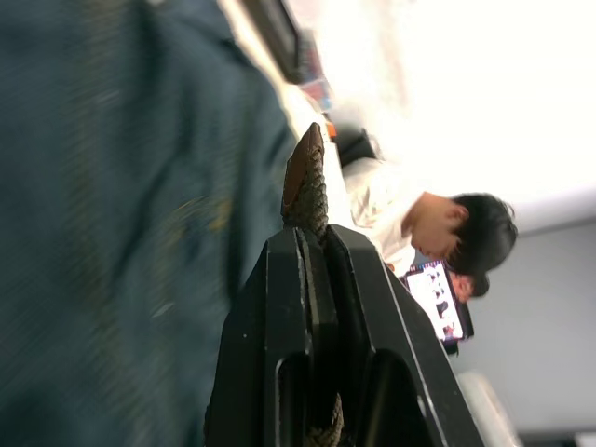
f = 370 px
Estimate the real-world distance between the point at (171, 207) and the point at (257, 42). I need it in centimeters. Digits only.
39.9
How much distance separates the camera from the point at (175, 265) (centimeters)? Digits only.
17.0
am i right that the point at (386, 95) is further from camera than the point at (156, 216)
yes
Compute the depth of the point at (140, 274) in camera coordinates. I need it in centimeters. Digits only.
15.2
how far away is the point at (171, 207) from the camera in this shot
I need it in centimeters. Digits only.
17.3
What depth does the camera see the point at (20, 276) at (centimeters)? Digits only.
11.0
